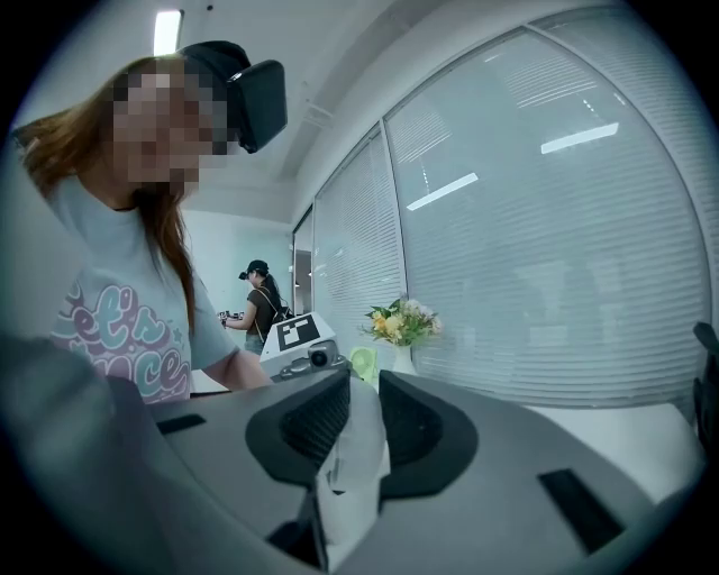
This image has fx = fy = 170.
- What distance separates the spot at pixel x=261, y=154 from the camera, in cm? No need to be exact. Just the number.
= 203
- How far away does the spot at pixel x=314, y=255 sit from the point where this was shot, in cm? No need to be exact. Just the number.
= 169
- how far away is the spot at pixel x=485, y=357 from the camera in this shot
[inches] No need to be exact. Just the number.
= 18
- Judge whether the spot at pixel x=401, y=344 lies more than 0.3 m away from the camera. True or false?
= True.
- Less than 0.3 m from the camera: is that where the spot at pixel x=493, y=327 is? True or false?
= False.
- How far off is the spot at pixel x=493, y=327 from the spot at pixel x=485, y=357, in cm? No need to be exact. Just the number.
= 11
